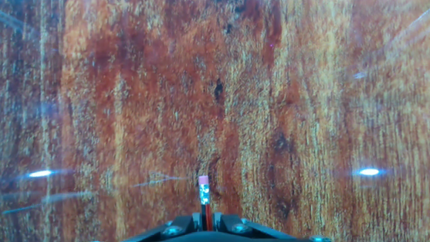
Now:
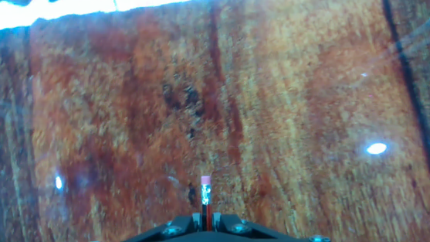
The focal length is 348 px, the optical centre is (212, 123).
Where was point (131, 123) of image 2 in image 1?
[169, 8]
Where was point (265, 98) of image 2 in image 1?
[309, 7]
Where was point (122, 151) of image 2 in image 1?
[154, 36]
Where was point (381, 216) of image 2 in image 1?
[403, 143]
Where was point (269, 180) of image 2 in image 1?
[297, 89]
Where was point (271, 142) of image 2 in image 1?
[307, 52]
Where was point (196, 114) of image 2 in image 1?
[236, 11]
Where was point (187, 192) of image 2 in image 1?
[213, 87]
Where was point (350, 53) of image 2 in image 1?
out of view
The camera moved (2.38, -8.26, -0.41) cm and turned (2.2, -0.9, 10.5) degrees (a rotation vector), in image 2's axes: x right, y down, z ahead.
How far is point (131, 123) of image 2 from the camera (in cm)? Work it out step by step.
Same point in image 1: (169, 8)
Lens distortion: small
With the camera's turn undone = (169, 8) rotated by (-2.2, 0.9, -10.5) degrees = (156, 32)
Shift in y = 32 - 123 = -91 px
Pixels from centre = 32 - 123 = -91 px
Depth = (focal length * move down - pixels from centre * move ahead) / shift = (348 * (-8.26) - (-91) * (-0.41)) / (-91) = (-2874.48 - 37.31) / (-91) = -2911.79 / (-91) = 32.0 cm
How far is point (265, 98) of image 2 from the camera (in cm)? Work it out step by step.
Same point in image 1: (309, 7)
Lens distortion: small
With the camera's turn undone = (309, 7) rotated by (-2.2, 0.9, -10.5) degrees = (292, 5)
Shift in y = 5 - 98 = -93 px
Pixels from centre = 5 - 123 = -118 px
Depth = (focal length * move down - pixels from centre * move ahead) / shift = (348 * (-8.26) - (-118) * (-0.41)) / (-93) = (-2874.48 - 48.38) / (-93) = -2922.86 / (-93) = 31.4 cm
